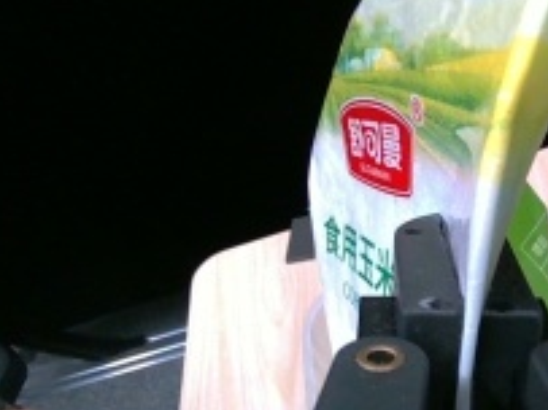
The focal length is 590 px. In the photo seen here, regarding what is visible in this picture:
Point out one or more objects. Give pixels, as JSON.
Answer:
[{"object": "pouch", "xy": [449, 125]}]

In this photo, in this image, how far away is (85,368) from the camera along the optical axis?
4.561 ft

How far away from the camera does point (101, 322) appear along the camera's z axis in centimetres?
131.1

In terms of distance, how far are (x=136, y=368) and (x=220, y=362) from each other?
1021 mm

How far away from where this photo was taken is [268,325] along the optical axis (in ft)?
1.266

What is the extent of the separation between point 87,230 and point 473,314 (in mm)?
1072

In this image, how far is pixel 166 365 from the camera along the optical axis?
130.9cm

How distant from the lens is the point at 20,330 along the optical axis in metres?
1.255

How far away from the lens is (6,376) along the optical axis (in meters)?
0.370

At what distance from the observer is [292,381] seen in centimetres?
34.5

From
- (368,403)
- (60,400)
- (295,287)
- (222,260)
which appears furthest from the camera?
(60,400)

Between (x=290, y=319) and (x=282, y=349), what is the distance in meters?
0.022

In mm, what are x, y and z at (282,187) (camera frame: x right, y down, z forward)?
(19, -30, 1021)

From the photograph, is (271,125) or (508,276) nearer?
(508,276)

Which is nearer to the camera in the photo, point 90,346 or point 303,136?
point 303,136

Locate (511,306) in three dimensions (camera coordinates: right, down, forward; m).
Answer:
(0.031, 0.013, 0.073)

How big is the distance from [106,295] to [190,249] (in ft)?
0.668

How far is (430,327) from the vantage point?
0.075 m
